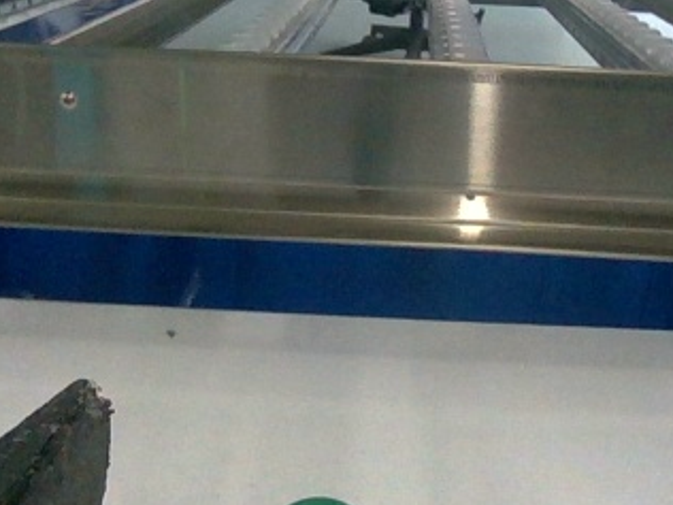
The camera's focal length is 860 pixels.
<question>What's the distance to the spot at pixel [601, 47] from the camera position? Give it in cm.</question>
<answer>73.1</answer>
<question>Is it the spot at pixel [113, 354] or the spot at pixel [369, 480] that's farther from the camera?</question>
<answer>spot at pixel [113, 354]</answer>
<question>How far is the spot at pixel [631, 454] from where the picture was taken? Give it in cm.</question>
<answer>43.4</answer>
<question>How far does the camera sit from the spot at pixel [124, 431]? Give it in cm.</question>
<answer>44.6</answer>
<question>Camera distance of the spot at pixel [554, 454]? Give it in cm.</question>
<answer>43.4</answer>
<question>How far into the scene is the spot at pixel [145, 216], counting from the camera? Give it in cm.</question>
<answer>45.7</answer>
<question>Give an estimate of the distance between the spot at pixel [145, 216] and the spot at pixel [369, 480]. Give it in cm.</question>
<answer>18.0</answer>
